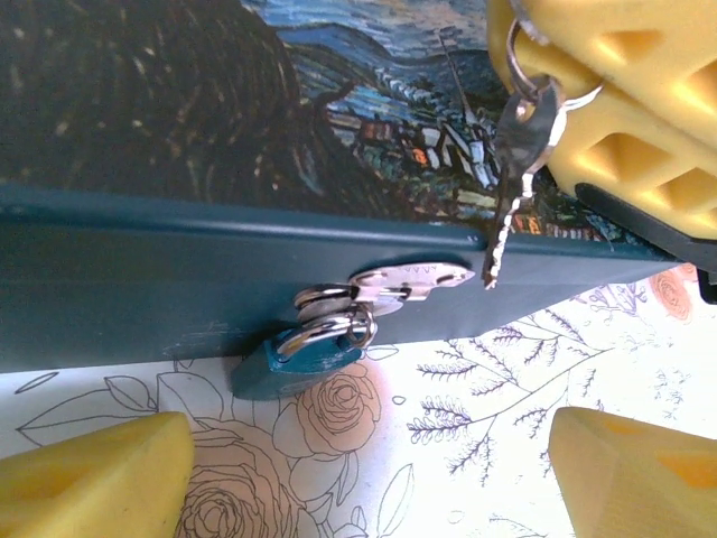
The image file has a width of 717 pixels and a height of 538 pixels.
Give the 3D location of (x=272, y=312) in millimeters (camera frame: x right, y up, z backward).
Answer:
(-18, -9, -88)

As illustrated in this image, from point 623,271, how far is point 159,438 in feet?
0.321

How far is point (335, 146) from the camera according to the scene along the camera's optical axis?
0.204 feet

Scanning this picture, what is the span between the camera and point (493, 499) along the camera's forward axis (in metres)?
0.135

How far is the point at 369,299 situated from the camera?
7.9 cm

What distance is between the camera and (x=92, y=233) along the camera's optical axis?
46mm

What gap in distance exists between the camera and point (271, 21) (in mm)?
68

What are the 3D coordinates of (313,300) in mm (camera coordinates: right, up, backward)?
(-9, -6, -80)

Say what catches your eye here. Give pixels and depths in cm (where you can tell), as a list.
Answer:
- blue painted box (134, 280)
- key (502, 213): 6.6 cm
- hasp (392, 280): 7.2 cm
- padlock (305, 361): 9.3 cm

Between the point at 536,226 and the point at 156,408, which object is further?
the point at 156,408

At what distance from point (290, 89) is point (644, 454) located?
0.259ft

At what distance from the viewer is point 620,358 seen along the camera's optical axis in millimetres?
197

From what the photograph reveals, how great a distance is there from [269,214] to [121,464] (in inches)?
1.95

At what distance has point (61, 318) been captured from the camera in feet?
0.238

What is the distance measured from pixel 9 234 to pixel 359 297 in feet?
0.162

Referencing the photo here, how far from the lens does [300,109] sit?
0.062 meters

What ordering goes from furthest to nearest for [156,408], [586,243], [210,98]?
1. [156,408]
2. [586,243]
3. [210,98]

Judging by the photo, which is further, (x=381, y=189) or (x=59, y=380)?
(x=59, y=380)
